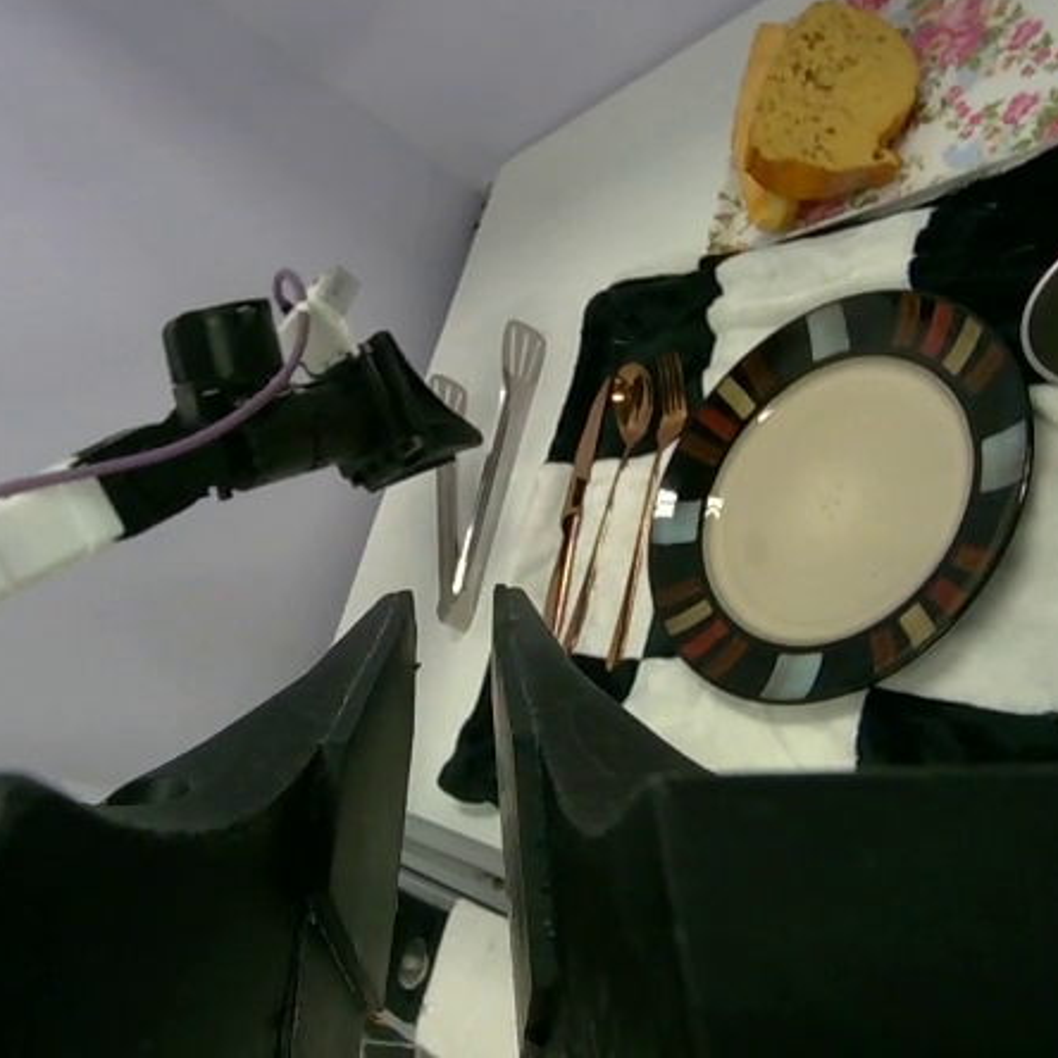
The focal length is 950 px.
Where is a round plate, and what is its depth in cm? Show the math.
Pixel: (839, 503)
Edge pixels: (682, 656), (999, 339)
Size in the image = sqrt((999 - 682)^2 + (656 - 339)^2) = 448 px
Physical size ≈ 21.6 cm
Depth = focal length * physical size / size in the image = 950 * 21.6 / 448 = 45.8 cm
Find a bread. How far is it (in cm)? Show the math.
Pixel: (832, 106)
Edge pixels: (813, 198), (855, 10)
Size in the image = sqrt((855 - 813)^2 + (198 - 10)^2) = 193 px
Physical size ≈ 11.9 cm
Depth = focal length * physical size / size in the image = 950 * 11.9 / 193 = 58.6 cm
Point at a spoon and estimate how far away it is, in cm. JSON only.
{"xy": [632, 396], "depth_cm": 64.5}
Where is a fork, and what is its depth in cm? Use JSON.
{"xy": [668, 368], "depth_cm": 63.2}
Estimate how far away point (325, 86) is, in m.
1.05
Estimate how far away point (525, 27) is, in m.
0.89
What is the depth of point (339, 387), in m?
0.64
